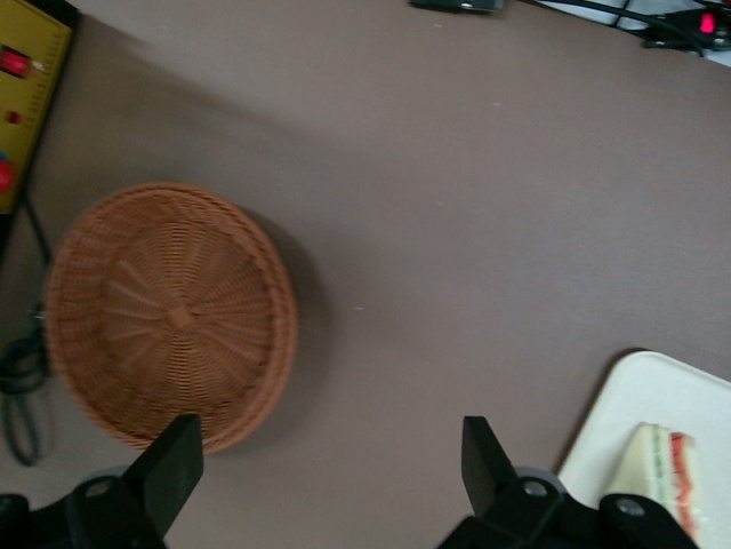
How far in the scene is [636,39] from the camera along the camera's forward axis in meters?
0.422

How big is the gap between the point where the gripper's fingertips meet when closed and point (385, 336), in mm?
321

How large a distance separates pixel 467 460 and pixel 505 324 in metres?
0.342

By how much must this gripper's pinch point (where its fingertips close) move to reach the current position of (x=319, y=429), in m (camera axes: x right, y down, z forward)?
(-0.044, 0.117, 0.339)

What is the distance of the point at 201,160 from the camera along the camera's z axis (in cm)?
50.5

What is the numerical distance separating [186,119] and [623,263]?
1.626 feet

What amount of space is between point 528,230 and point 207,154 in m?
0.363

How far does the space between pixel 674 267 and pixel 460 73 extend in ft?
0.937

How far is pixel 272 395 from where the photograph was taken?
0.447m

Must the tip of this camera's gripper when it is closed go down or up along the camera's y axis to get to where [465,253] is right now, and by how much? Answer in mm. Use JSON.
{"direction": "up", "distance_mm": 81}

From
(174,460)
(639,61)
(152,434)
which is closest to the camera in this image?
(174,460)

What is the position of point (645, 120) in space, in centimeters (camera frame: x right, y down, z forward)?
(26.8, -15.4, 42.5)

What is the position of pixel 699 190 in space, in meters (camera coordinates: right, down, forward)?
(0.317, -0.086, 0.421)

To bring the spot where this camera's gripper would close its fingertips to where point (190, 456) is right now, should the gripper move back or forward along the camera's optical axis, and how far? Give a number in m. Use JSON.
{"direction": "back", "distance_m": 0.024}

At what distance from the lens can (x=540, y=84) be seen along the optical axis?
439mm

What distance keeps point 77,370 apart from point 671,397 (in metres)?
0.634

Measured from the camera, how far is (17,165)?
20.19 inches

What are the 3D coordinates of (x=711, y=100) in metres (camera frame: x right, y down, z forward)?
(0.322, -0.170, 0.415)

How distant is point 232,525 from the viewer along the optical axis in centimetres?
53.0

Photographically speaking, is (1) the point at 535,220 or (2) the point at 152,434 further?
(2) the point at 152,434

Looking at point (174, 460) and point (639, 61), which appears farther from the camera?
point (639, 61)

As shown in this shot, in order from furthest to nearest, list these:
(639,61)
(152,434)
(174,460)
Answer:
(152,434) > (639,61) > (174,460)

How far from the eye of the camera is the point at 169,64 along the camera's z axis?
0.505 meters

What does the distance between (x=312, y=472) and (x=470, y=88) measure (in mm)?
453

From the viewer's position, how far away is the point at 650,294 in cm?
43.5

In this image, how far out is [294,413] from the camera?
0.506m

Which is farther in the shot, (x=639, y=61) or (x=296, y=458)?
(x=296, y=458)
